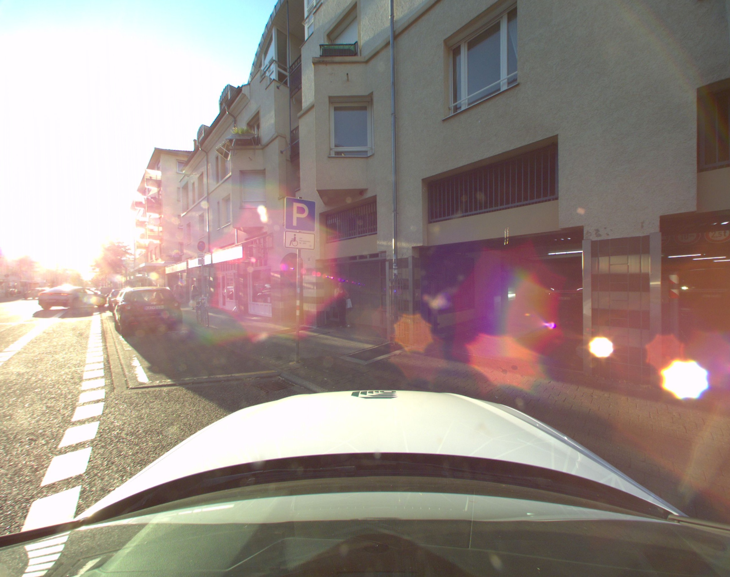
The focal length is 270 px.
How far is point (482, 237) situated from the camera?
17.9ft

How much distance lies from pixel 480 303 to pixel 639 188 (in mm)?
6459

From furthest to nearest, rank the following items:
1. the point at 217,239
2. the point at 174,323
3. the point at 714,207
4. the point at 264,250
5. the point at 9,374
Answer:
1. the point at 217,239
2. the point at 264,250
3. the point at 174,323
4. the point at 9,374
5. the point at 714,207

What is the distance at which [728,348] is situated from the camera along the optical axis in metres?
5.34

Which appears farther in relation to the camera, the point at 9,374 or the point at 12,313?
the point at 12,313

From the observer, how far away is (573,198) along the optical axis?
14.1ft

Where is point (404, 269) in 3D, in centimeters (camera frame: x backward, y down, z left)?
(-660, -42, -82)

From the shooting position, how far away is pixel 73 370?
5.25 metres

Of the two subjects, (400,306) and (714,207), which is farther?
(400,306)

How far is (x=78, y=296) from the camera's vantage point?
20226mm

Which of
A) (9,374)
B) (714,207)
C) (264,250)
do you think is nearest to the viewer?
(714,207)

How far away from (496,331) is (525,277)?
678cm

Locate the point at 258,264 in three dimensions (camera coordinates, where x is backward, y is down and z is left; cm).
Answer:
(-1302, -104, 533)

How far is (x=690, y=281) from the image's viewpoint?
12.4 metres

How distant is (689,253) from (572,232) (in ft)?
54.8

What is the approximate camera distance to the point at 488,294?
393 inches

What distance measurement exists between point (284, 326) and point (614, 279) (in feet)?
29.4

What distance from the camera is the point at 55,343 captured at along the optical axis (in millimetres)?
7746

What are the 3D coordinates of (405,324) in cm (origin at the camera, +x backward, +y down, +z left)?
(-664, 90, -86)

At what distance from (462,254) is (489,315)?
289 centimetres

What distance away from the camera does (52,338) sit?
28.1 ft

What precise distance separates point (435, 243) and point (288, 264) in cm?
732

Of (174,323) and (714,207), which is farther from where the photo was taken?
(174,323)
